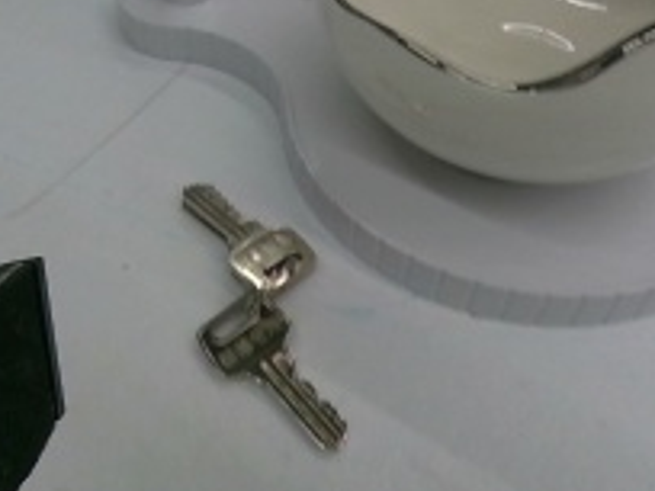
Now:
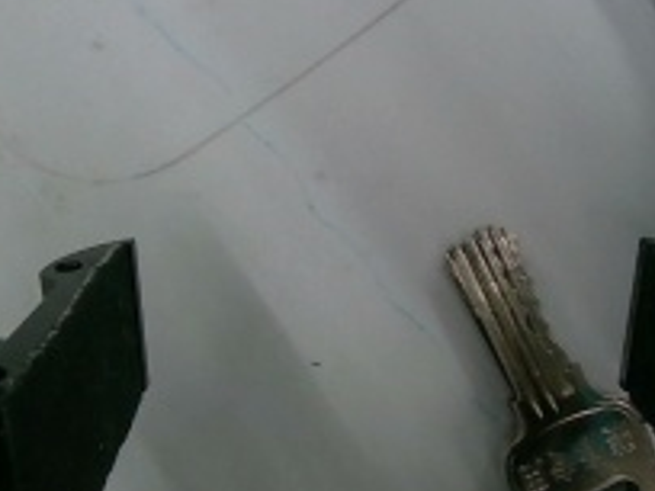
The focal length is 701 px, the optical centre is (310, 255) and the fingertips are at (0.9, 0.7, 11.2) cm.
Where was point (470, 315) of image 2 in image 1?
[199, 222]
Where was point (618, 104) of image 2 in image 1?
[250, 128]
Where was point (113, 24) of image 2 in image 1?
out of view
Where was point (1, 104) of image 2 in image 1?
out of view
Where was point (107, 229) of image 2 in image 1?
out of view
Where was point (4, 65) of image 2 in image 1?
out of view
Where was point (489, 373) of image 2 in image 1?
[215, 242]
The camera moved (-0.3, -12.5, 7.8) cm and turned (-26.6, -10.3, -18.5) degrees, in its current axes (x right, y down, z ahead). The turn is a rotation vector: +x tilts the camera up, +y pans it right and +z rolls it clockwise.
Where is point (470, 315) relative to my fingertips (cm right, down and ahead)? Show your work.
Match in image 1: (199, 222)
Lens distortion: small
With the camera's turn undone = (199, 222) rotated by (26.6, 10.3, 18.5) degrees = (396, -149)
Shift in y = -149 - 315 = -464 px
Pixels from centre = -149 - 255 = -404 px
Depth = (focal length * move down - pixels from centre * move ahead) / shift = (701 * (-12.5) - (-404) * 7.8) / (-464) = (-8762.5 - (-3151.2)) / (-464) = -5611.3 / (-464) = 12.1 cm
Right of the camera = (x - centre x) * depth / focal length = (470 - 310) * 12.1 / 701 = 2.8 cm
Down from the camera = (y - centre y) * depth / focal length = (315 - 255) * 12.1 / 701 = 1.0 cm
Offset = (right, down, depth) - fingertips = (2.8, 1.0, 12.1) - (0.9, 0.7, 11.2) = (1.9, 0.3, 0.9) cm
Between the fingers? maybe
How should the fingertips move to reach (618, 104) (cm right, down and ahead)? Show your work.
Match in image 1: (250, 128)
Lens distortion: small
With the camera's turn undone = (250, 128) rotated by (26.6, 10.3, 18.5) degrees = (493, -261)
Shift in y = -261 - 104 = -365 px
Pixels from centre = -261 - 255 = -516 px
Depth = (focal length * move down - pixels from centre * move ahead) / shift = (701 * (-12.5) - (-516) * 7.8) / (-365) = (-8762.5 - (-4024.8)) / (-365) = -4737.7 / (-365) = 13.0 cm
Right of the camera = (x - centre x) * depth / focal length = (618 - 310) * 13.0 / 701 = 5.7 cm
Down from the camera = (y - centre y) * depth / focal length = (104 - 255) * 13.0 / 701 = -2.8 cm
Offset = (right, down, depth) - fingertips = (5.7, -2.8, 13.0) - (0.9, 0.7, 11.2) = (4.8, -3.5, 1.8) cm
Between the fingers? no
